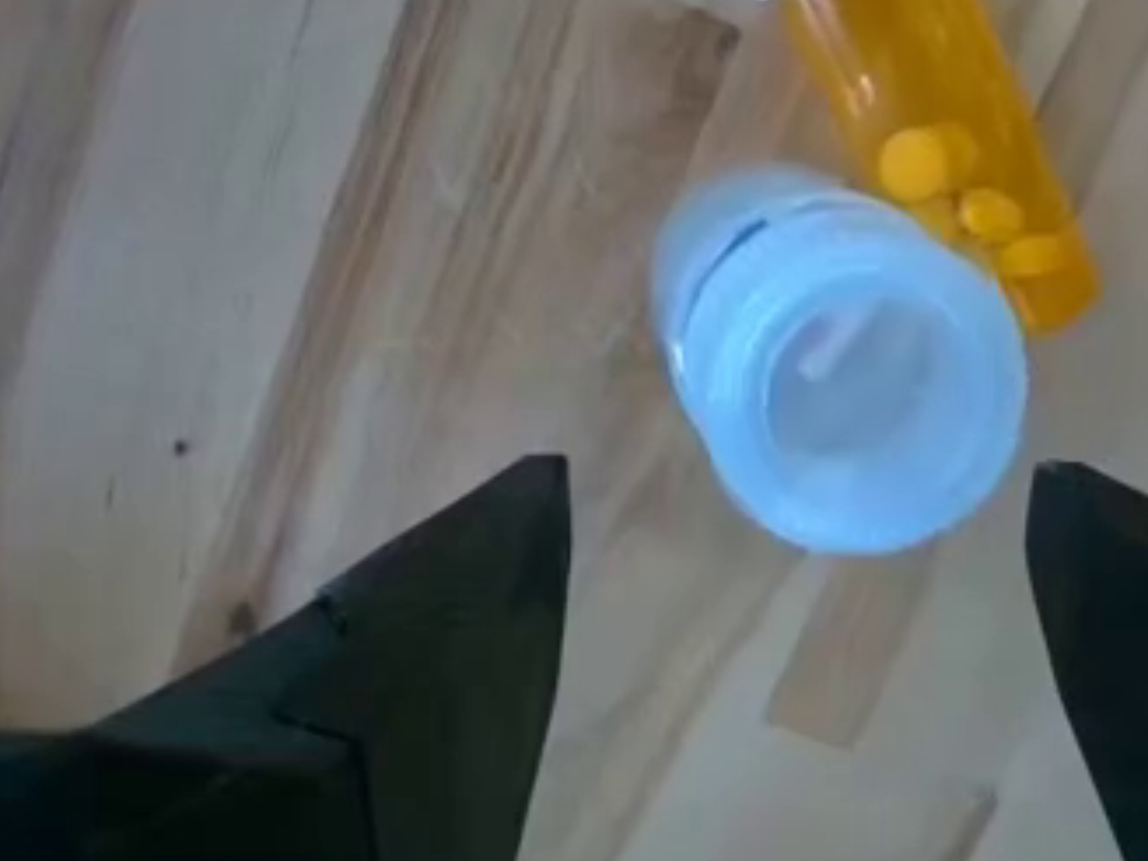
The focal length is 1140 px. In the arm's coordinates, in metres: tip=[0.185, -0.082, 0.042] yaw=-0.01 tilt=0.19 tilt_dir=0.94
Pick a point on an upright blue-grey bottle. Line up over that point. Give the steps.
Upright blue-grey bottle: at (841, 362)
Spot straight below the gripper: (823, 515)
Offset right in the picture ≈ 0.002 m
Offset up in the picture ≈ 0.014 m
Picture right, in the arm's axes = (cos(yaw), sin(yaw)) = (cos(-0.01), sin(-0.01)) = (1.000, -0.010)
Picture up, in the arm's axes = (-sin(yaw), cos(yaw)) = (0.010, 1.000)
Move = offset right × picture right + offset up × picture up = 0.002 × (1.000, -0.010) + 0.014 × (0.010, 1.000) = (0.002, 0.014) m
Target = tip + move = (0.185, -0.082) + (0.002, 0.014) = (0.187, -0.068) m
Distance to move = √(0.002² + 0.014²) = 0.014 m
Lined up to begin with (within 0.02 m)? 0.014 < 0.02, so yes
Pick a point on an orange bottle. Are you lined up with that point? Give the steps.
Orange bottle: at (939, 96)
Spot straight below the gripper: (823, 515)
Offset right in the picture ≈ 0.023 m
Offset up in the picture ≈ 0.039 m
Picture right, in the arm's axes = (cos(yaw), sin(yaw)) = (cos(-0.01), sin(-0.01)) = (1.000, -0.010)
Picture up, in the arm's axes = (-sin(yaw), cos(yaw)) = (0.010, 1.000)
Move = offset right × picture right + offset up × picture up = 0.023 × (1.000, -0.010) + 0.039 × (0.010, 1.000) = (0.023, 0.039) m
Target = tip + move = (0.185, -0.082) + (0.023, 0.039) = (0.208, -0.043) m
Distance to move = √(0.023² + 0.039²) = 0.045 m
Lined up (within 0.02 m)? 0.045 ≥ 0.02, so no
